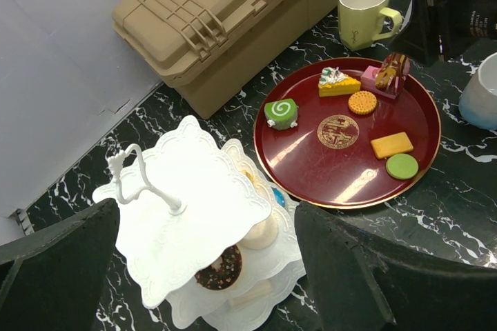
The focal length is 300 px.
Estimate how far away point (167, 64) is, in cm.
48.2
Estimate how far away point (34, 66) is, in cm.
58.5
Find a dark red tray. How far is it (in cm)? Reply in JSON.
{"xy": [335, 177], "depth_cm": 51.3}
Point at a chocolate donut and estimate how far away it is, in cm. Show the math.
Pixel: (217, 276)
Edge pixels: (204, 286), (241, 257)
Size in the image = sqrt((241 - 204)**2 + (286 - 257)**2) = 47 px
Actual size ~ 5.7 cm
Distance = focal length * actual size / size in the image = 300 * 5.7 / 47 = 36.4 cm
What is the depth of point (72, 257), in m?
0.099
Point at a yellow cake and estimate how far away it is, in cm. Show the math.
Pixel: (337, 84)
Edge pixels: (319, 82), (355, 79)
Size in the image = sqrt((355 - 319)**2 + (82 - 79)**2) = 36 px
Actual size ~ 6.2 cm
Distance = focal length * actual size / size in the image = 300 * 6.2 / 36 = 51.7 cm
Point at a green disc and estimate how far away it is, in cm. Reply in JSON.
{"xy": [402, 162], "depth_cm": 47.9}
